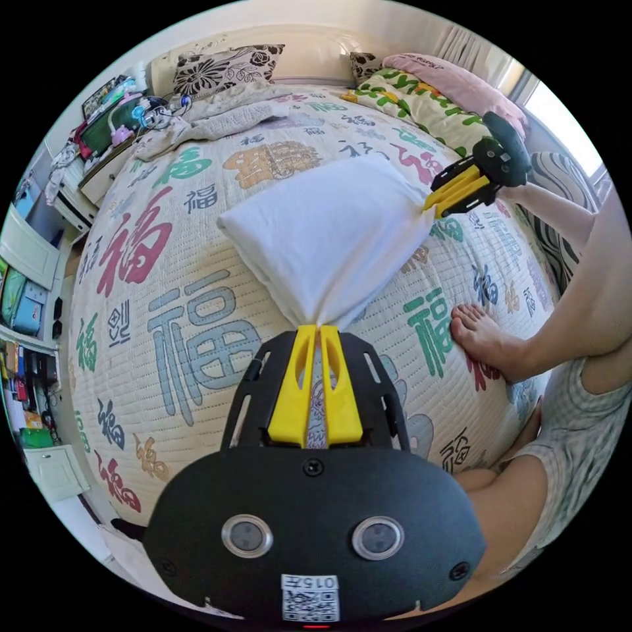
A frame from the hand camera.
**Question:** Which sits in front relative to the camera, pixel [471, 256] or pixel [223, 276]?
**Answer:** Pixel [223, 276].

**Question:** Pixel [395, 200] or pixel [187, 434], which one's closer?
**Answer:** Pixel [187, 434].

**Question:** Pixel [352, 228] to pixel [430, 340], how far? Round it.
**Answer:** 7 inches.

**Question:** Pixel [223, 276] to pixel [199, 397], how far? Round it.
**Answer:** 6 inches.

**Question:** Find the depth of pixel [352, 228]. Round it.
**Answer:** 8 inches.

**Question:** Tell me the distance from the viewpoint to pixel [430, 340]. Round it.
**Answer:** 9 inches.

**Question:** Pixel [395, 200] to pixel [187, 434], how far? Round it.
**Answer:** 17 inches.

